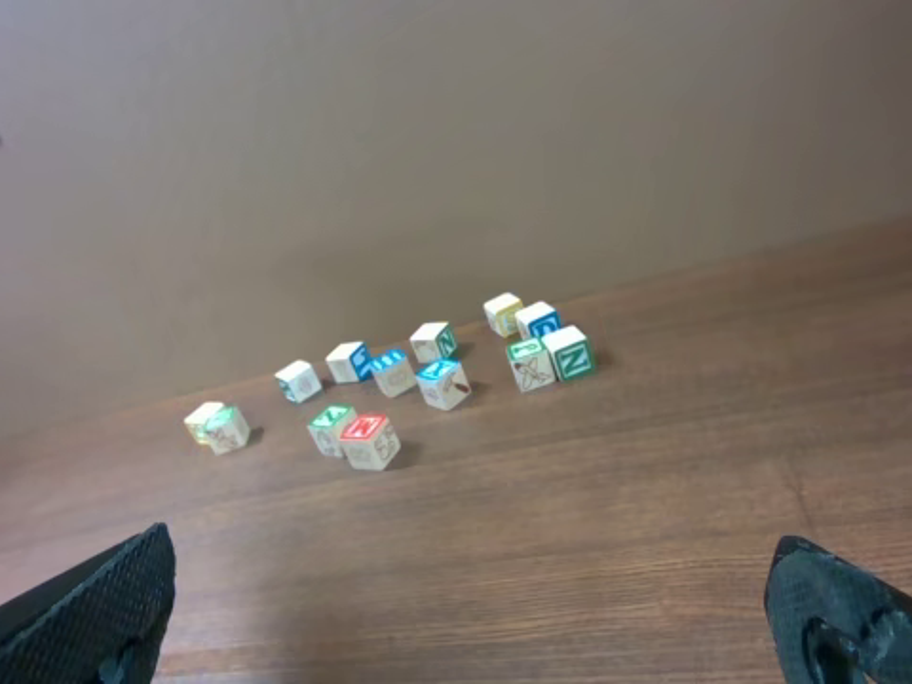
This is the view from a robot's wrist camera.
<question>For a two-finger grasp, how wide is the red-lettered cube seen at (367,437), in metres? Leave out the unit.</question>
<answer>0.04</answer>
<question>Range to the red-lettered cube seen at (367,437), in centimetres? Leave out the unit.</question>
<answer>45</answer>
